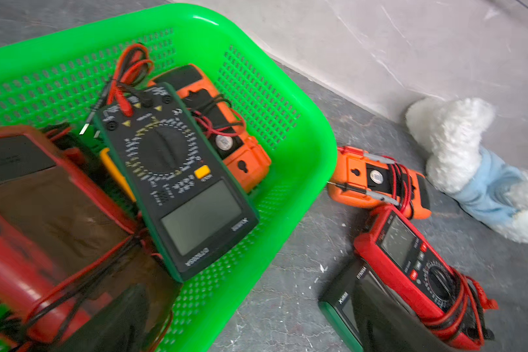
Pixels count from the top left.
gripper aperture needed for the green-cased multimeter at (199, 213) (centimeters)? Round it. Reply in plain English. The estimated width of the green-cased multimeter at (199, 213) is 8 cm.
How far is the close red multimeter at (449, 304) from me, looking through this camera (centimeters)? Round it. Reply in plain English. The close red multimeter at (449, 304) has a depth from the camera of 27 cm.
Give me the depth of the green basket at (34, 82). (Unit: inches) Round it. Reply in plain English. The camera is separated from the green basket at (34, 82) by 8 in.
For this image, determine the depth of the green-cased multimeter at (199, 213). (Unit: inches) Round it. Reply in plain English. The range from the camera to the green-cased multimeter at (199, 213) is 8 in.
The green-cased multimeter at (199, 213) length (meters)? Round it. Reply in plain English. The span of the green-cased multimeter at (199, 213) along its longest direction is 0.16 m.
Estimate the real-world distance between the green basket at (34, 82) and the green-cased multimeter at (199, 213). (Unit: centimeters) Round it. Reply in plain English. From the green basket at (34, 82) to the green-cased multimeter at (199, 213) it is 18 cm.
